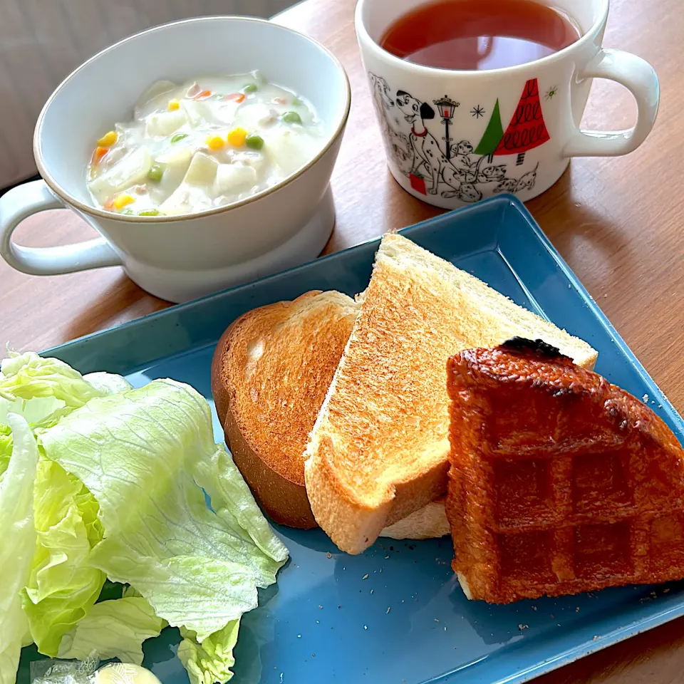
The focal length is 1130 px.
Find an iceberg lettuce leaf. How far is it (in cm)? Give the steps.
Position in the image: (168, 504)
Endpoints: (100, 399), (239, 615)
Apparent size = sqrt((239 - 100)^2 + (615 - 399)^2) = 257 px
Physical size: about 9.1 cm
Distance = focal length * physical size / apparent size = 1130 * 9.1 / 257 = 40.0 cm
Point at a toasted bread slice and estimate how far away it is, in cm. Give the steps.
Position in the image: (403, 390)
Endpoints: (330, 536), (463, 273)
Apparent size = sqrt((463 - 330)^2 + (536 - 273)^2) = 295 px
Physical size: about 10.7 cm
Distance = focal length * physical size / apparent size = 1130 * 10.7 / 295 = 41.0 cm
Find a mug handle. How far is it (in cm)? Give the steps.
Position in the image: (642, 95)
Endpoints: (599, 156), (636, 56)
Apparent size = sqrt((636 - 599)^2 + (156 - 56)^2) = 107 px
Physical size: about 4.2 cm
Distance = focal length * physical size / apparent size = 1130 * 4.2 / 107 = 44.4 cm
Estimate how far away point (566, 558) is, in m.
0.374
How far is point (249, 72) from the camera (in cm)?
50.5
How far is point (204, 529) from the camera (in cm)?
40.7
